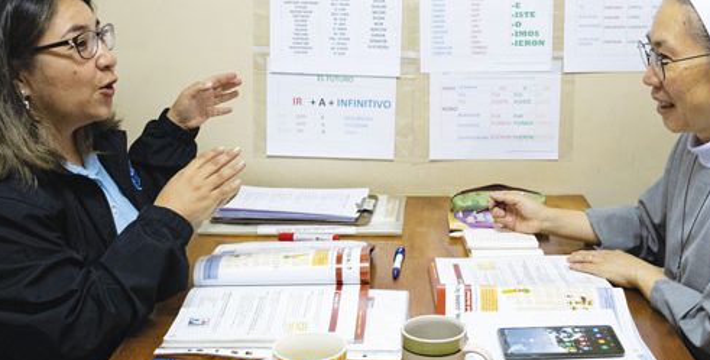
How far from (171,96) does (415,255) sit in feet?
2.86

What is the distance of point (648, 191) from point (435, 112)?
0.60 metres

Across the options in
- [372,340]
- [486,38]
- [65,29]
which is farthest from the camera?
[486,38]

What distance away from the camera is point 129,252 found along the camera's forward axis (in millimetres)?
1265

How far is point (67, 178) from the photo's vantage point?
140 cm

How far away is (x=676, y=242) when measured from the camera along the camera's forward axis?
1.50 m

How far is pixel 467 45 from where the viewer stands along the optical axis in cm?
201

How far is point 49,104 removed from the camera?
147cm

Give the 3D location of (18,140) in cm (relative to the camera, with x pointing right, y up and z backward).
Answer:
(-56, 7, -133)

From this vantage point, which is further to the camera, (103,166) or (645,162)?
(645,162)

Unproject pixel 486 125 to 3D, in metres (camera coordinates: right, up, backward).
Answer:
(0.34, 0.14, -2.06)

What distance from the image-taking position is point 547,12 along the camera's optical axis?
1.98 metres

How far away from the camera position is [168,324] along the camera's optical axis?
4.34 ft

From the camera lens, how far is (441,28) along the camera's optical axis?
2.01 metres

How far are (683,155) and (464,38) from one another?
0.66 metres

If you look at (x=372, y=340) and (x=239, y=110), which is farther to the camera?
(x=239, y=110)

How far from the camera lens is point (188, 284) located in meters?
1.46

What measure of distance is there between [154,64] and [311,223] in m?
0.65

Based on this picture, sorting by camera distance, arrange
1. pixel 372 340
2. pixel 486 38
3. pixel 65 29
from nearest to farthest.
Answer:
pixel 372 340 < pixel 65 29 < pixel 486 38

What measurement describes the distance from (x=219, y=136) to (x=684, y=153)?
1174 mm

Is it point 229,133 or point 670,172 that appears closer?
point 670,172

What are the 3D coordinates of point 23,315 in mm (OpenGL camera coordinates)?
(-476, -195, -1161)

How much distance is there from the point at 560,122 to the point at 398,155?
1.42ft
